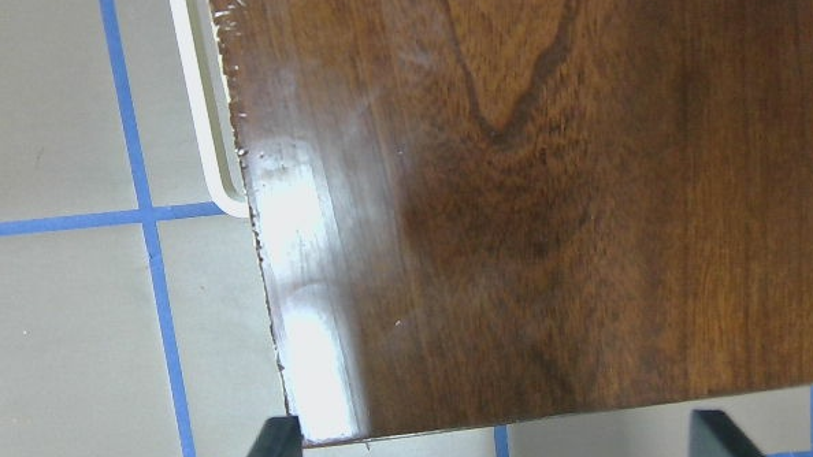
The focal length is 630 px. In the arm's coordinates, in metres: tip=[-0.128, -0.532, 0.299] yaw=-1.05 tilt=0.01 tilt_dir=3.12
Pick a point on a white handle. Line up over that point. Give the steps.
White handle: at (211, 155)
Where the gripper would land: (476, 316)
Offset right in the picture ≈ -0.122 m
Offset up in the picture ≈ 0.063 m
Picture right, in the arm's axes = (cos(yaw), sin(yaw)) = (cos(-1.05), sin(-1.05)) = (0.498, -0.867)
Picture up, in the arm's axes = (-sin(yaw), cos(yaw)) = (0.867, 0.498)
Move = offset right * picture right + offset up * picture up = -0.122 * (0.498, -0.867) + 0.063 * (0.867, 0.498) = (-0.006, 0.137) m
New position = tip + move = (-0.128, -0.532) + (-0.006, 0.137) = (-0.134, -0.395) m
Length of the move = sqrt((-0.006)^2 + 0.137^2) = 0.137 m
Lined up before moving (within 0.02 m)? 0.137 >= 0.02, so no
